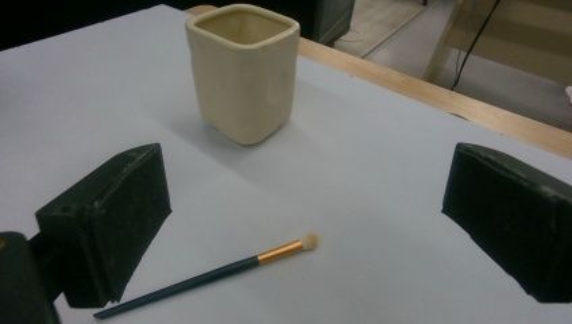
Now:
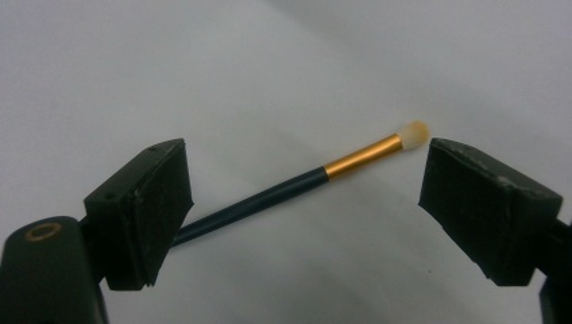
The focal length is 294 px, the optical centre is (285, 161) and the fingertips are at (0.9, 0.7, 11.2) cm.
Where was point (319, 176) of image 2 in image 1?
[252, 260]
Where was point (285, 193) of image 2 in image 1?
[228, 270]
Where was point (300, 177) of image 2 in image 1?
[237, 262]
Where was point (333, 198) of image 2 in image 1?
[261, 277]
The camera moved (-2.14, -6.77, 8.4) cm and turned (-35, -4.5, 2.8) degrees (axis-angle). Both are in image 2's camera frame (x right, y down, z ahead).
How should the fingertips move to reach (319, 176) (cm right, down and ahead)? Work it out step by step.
Same point in image 1: (252, 260)
Lens distortion: small
With the camera's turn undone = (252, 260) rotated by (35, 4.5, -2.8) degrees = (277, 75)
Parallax in y = 75 - 176 = -101 px
Pixels from centre = 75 - 161 = -86 px
Depth = (focal length · move down - pixels from centre · move ahead) / parallax = (294 · (-6.77) - (-86) · 8.4) / (-101) = (-1990.38 - (-722.4)) / (-101) = -1267.98 / (-101) = 12.6 cm
Right of the camera = (x - centre x) · depth / focal length = (319 - 285) · 12.6 / 294 = 1.5 cm
Down from the camera = (y - centre y) · depth / focal length = (176 - 161) · 12.6 / 294 = 0.6 cm
From the fingertips = (right, down, depth) - fingertips = (1.5, 0.6, 12.6) - (0.9, 0.7, 11.2) = (0.6, -0.1, 1.4) cm
If I closed now, would that point be between the fingertips? maybe
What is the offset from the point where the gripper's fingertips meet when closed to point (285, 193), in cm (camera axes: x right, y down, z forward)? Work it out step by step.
Same point in image 1: (228, 270)
Lens distortion: small
With the camera's turn undone = (228, 270) rotated by (35, 4.5, -2.8) degrees = (255, 86)
Parallax in y = 86 - 193 = -107 px
Pixels from centre = 86 - 161 = -75 px
Depth = (focal length · move down - pixels from centre · move ahead) / parallax = (294 · (-6.77) - (-75) · 8.4) / (-107) = (-1990.38 - (-630)) / (-107) = -1360.38 / (-107) = 12.7 cm
Right of the camera = (x - centre x) · depth / focal length = (285 - 285) · 12.7 / 294 = 0.0 cm
Down from the camera = (y - centre y) · depth / focal length = (193 - 161) · 12.7 / 294 = 1.4 cm
From the fingertips = (right, down, depth) - fingertips = (0.0, 1.4, 12.7) - (0.9, 0.7, 11.2) = (-0.9, 0.7, 1.5) cm
If I closed now, would that point be between the fingertips? maybe
